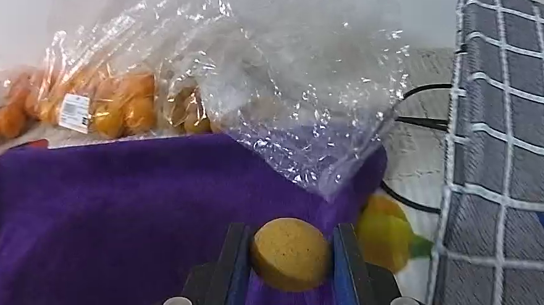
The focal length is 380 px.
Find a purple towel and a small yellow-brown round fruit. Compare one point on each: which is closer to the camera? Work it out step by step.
Purple towel: at (86, 237), depth ≈ 26.0 cm
Small yellow-brown round fruit: at (291, 254), depth ≈ 10.7 cm
Compare the depths: 10.7 < 26.0
Answer: small yellow-brown round fruit
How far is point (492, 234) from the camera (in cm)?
20.6
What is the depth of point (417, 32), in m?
0.415
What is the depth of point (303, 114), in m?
0.268
